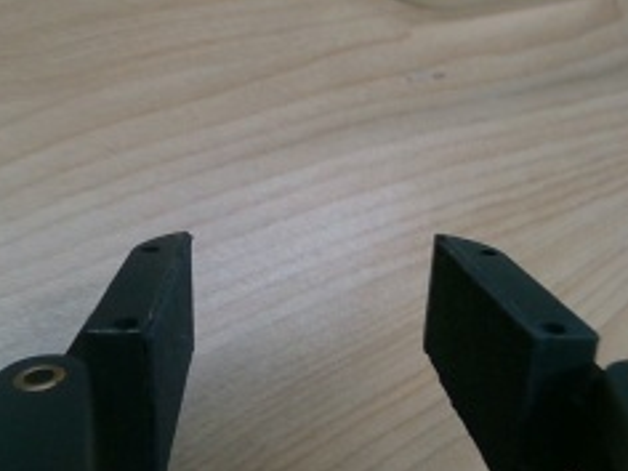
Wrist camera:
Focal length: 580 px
In camera coordinates, the spot at (395, 232) has a depth of 16.0 cm.
The z-distance from the camera to the spot at (480, 83) is 21.2 cm.
In this image, the depth of the spot at (349, 195) is roughly 16.2 cm.
Depth-wise, of the spot at (62, 123) and the spot at (208, 22), the nearer is the spot at (62, 123).
